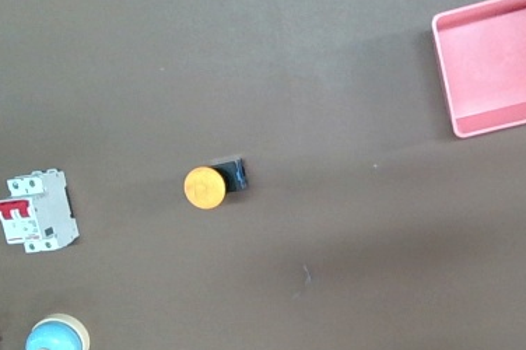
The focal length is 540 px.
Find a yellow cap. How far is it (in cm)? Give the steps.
Location: (204, 185)
Edges: (195, 168), (214, 206)
Apparent size = √((214 − 195)² + (206 − 168)²) = 42 px
Actual size ≈ 3.8 cm
Depth = focal length × actual size ÷ apparent size = 540 × 3.8 ÷ 42 = 48.9 cm
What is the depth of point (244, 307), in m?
0.601
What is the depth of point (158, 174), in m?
0.569
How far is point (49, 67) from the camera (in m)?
0.547
